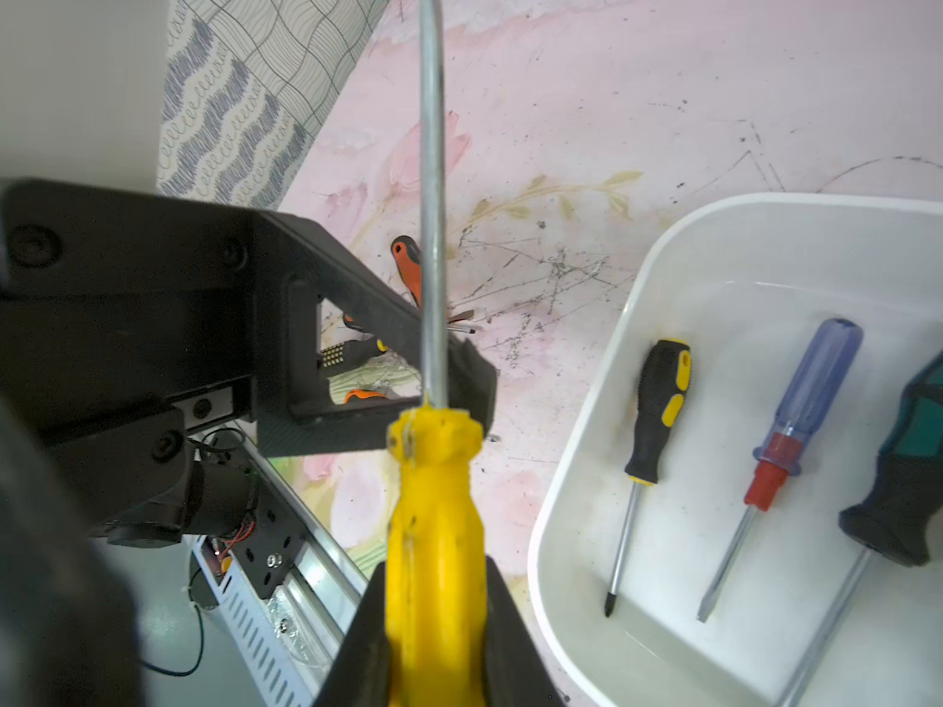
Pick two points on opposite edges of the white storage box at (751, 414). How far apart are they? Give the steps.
Physical size ~ 24.9 cm
Opposite edges: (579, 683), (890, 200)
Size in the image = sqrt((890 - 579)**2 + (683 - 200)**2) = 574 px
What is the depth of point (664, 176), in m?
0.32
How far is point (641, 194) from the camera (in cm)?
32.0
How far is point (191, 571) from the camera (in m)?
0.45
